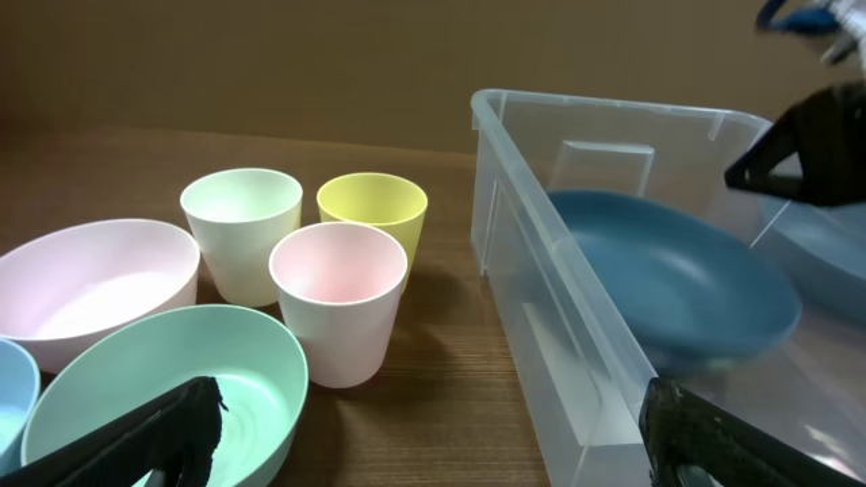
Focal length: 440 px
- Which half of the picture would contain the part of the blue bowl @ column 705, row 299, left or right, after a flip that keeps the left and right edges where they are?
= right
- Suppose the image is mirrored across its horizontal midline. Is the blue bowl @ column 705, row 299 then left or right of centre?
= right
